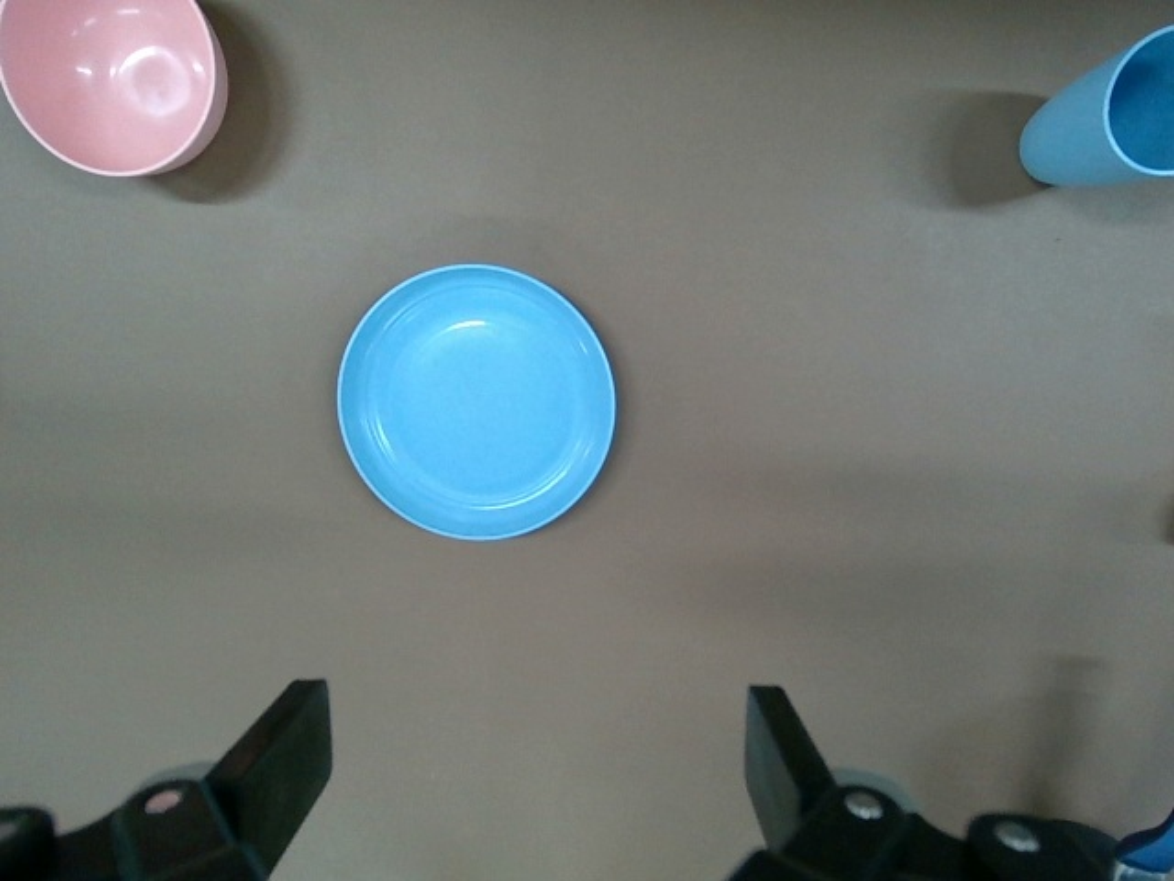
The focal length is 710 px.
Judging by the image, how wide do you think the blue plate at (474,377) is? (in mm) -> about 201 mm
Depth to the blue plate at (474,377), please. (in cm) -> about 52.0 cm
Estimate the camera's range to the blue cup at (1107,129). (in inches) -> about 15.8 in
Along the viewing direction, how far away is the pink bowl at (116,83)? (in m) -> about 0.479 m
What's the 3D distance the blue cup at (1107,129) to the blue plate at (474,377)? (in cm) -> about 41.9 cm
